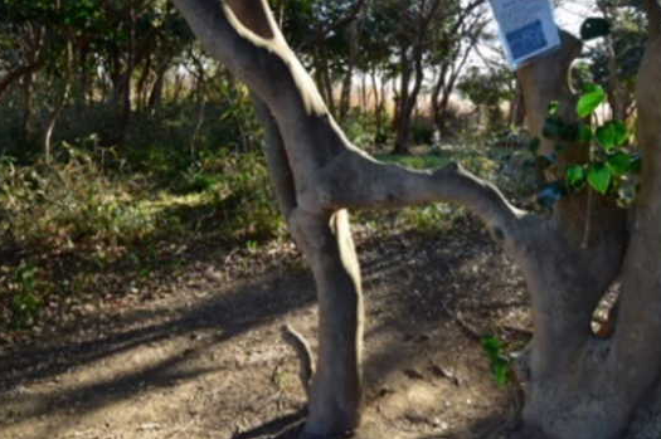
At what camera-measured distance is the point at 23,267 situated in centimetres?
522

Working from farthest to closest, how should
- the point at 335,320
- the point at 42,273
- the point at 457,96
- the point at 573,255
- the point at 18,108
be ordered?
1. the point at 457,96
2. the point at 18,108
3. the point at 42,273
4. the point at 335,320
5. the point at 573,255

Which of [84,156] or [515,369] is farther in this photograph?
[84,156]

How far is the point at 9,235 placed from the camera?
598cm

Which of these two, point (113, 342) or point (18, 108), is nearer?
point (113, 342)

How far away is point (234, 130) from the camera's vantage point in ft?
30.9

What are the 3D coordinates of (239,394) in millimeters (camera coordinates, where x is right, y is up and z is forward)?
(-509, -993, 3594)

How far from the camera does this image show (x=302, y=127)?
7.71ft

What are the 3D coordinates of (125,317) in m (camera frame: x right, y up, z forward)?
(-1.52, -0.73, 4.77)

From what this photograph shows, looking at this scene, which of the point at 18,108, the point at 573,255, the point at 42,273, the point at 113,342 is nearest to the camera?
the point at 573,255

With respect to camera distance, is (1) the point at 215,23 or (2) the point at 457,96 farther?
(2) the point at 457,96

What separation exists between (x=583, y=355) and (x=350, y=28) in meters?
11.9

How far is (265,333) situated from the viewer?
4.33 metres

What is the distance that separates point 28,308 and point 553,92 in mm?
4167

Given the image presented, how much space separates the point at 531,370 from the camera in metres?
2.33

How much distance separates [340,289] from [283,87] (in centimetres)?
87

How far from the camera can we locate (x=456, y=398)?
10.8ft

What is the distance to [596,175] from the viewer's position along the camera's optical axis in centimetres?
175

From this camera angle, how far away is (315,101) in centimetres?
241

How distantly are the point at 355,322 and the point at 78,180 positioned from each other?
4286 mm

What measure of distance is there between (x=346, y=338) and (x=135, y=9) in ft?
27.8

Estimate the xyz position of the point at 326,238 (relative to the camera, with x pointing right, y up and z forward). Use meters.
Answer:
(-0.01, -0.08, 2.52)

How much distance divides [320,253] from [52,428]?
6.47 ft
